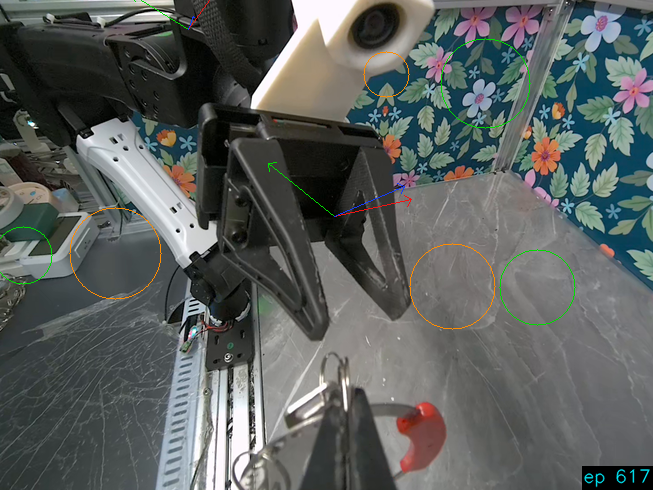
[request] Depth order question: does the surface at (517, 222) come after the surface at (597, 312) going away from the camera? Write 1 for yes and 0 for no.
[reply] 1
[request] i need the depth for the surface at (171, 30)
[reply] 21.3 cm
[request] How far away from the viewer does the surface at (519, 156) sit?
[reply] 80.9 cm
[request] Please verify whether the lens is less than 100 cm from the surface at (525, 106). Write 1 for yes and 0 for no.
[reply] 1
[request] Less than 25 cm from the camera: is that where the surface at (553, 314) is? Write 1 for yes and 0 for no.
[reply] 0
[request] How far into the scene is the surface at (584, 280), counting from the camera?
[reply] 54.9 cm
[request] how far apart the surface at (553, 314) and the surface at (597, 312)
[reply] 7.9 cm
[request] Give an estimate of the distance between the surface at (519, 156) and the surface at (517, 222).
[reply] 25.5 cm
